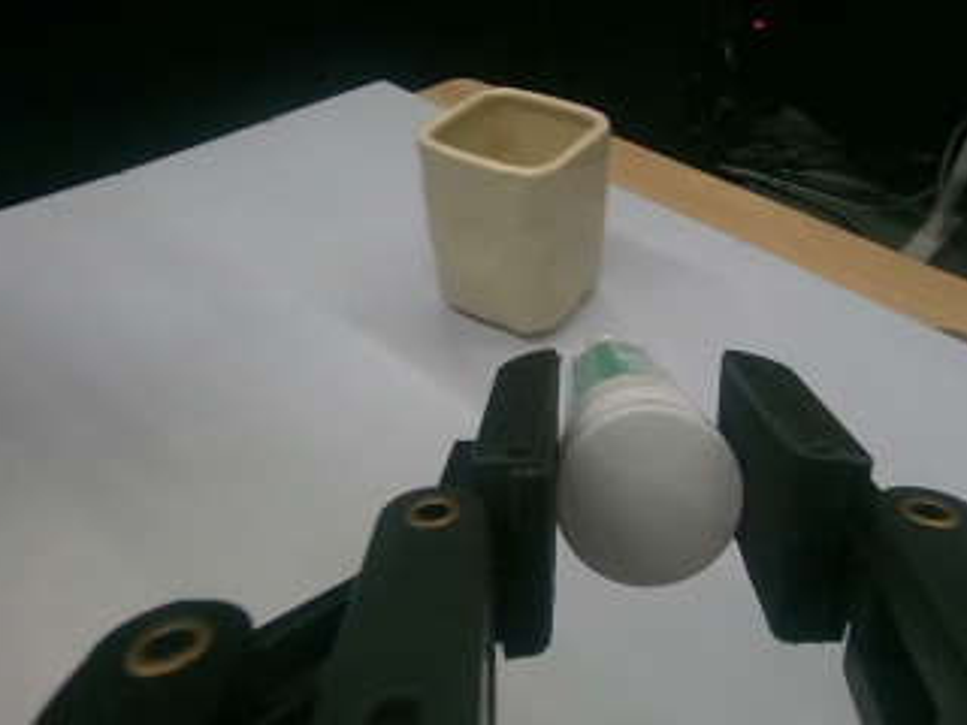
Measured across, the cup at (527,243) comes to 9.3 centimeters.
